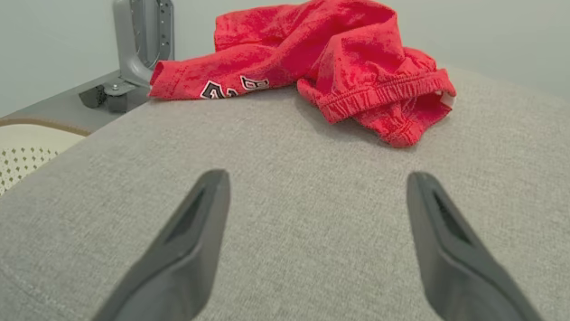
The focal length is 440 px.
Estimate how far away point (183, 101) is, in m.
0.40
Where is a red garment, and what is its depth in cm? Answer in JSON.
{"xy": [347, 70], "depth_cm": 33.9}
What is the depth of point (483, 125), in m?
0.40
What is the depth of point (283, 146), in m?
0.34
